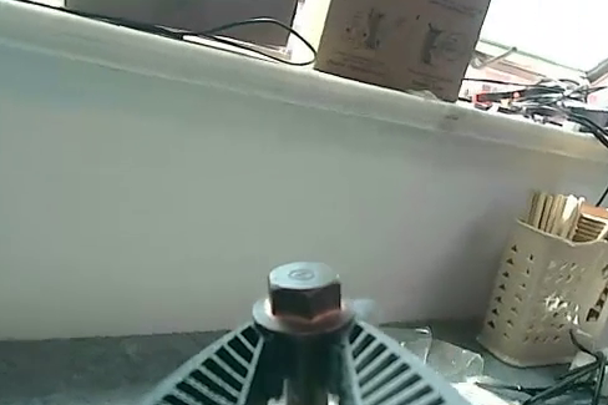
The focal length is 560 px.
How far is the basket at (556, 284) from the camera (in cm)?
64.8
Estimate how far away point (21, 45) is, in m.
0.381
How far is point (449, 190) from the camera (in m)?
0.638
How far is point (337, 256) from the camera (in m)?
0.602
